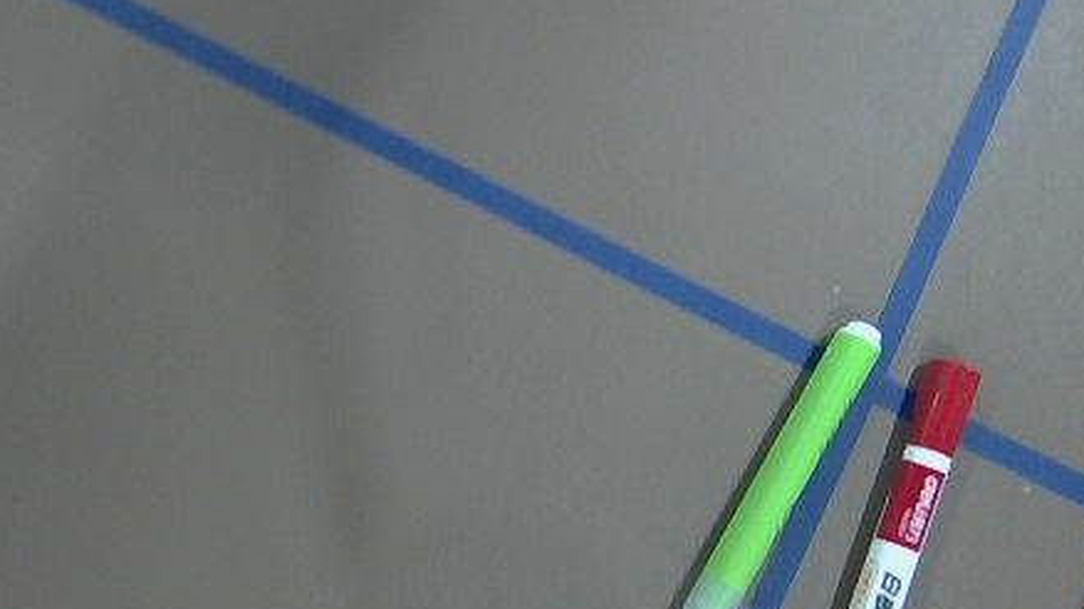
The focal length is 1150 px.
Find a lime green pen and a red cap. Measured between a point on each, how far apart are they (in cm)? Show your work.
Lime green pen: at (842, 370), depth ≈ 38.2 cm
Red cap: at (949, 389), depth ≈ 38.1 cm
Difference in the image plane ≈ 3.6 cm
Depth difference = 38.2 − 38.1 = 0.1 cm
Total distance = √(difference in the image plane² + depth difference²) = √(3.6² + 0.1²) = 3.6 cm
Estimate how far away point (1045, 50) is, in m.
0.40
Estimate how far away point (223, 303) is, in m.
0.39
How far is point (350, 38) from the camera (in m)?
0.40
